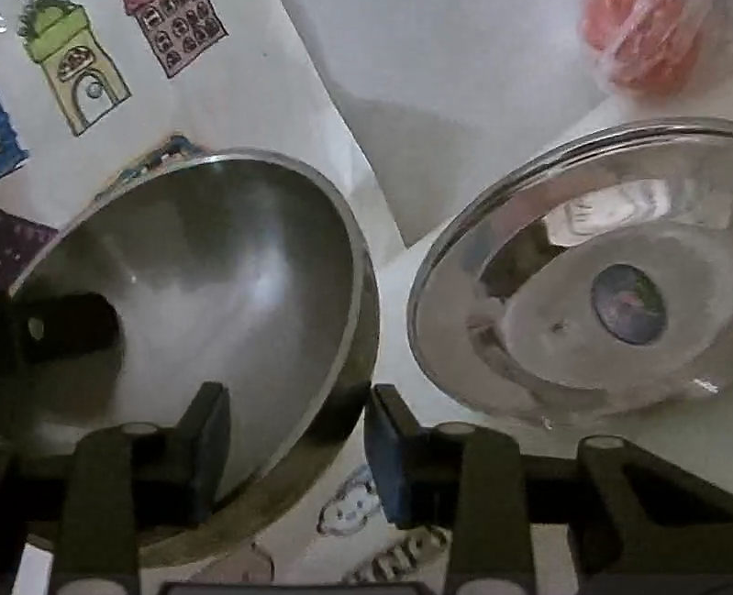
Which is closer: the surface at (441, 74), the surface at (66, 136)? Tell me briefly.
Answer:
The surface at (66, 136) is closest.
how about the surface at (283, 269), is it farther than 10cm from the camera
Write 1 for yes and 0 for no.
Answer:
1
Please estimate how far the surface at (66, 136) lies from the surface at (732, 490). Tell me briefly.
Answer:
roughly 30.1cm
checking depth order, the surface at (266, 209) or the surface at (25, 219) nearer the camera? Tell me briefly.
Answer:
The surface at (266, 209).
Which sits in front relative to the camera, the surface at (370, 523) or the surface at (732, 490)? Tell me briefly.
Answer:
The surface at (732, 490) is the nearer one.
